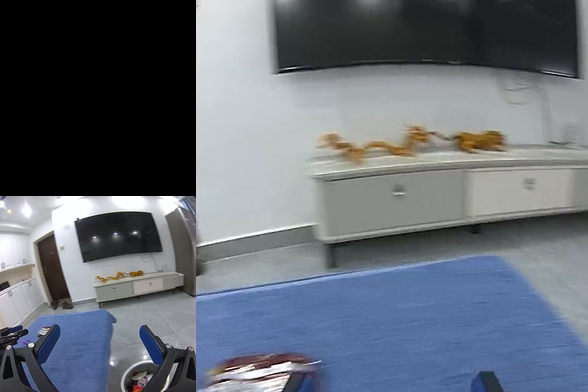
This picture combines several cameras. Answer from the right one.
straight-line distance the blue rug seen at (375, 336) to point (520, 357): 0.16 metres.
farther of the low pale cabinet seen at (476, 192) and the blue rug seen at (375, 336): The low pale cabinet.
measured depth of point (388, 198): 1.47 metres.
deeper object, point (520, 357) vs point (525, 197): Point (525, 197).
measured depth of point (500, 86): 1.76 metres.
point (553, 150) depth: 1.82 metres.
